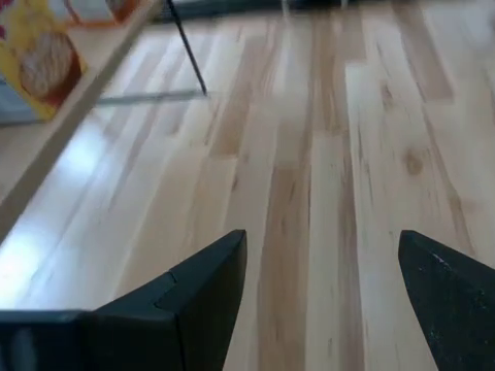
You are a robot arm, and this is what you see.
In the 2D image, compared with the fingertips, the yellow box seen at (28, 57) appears higher.
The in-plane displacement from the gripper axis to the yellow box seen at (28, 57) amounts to 18.9 centimeters to the left and 6.2 centimeters up.
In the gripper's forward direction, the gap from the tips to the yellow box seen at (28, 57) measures 13.8 centimeters.
